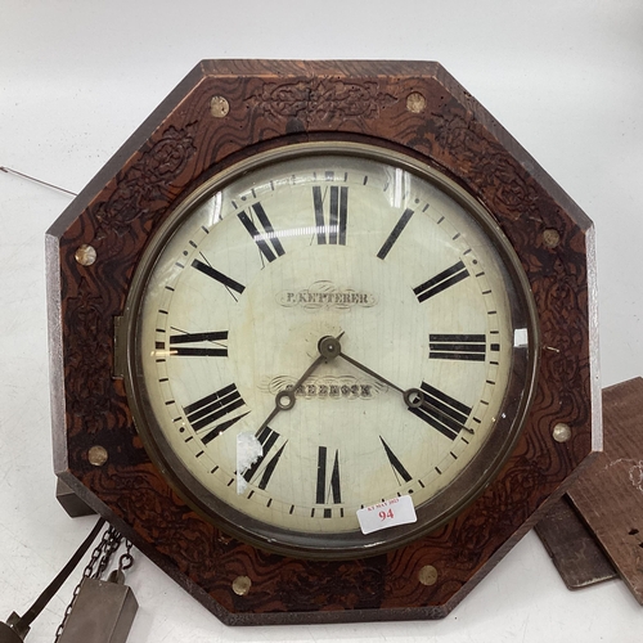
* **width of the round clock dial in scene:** 256 mm.
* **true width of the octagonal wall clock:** 349 mm.
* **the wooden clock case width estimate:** 349 mm.
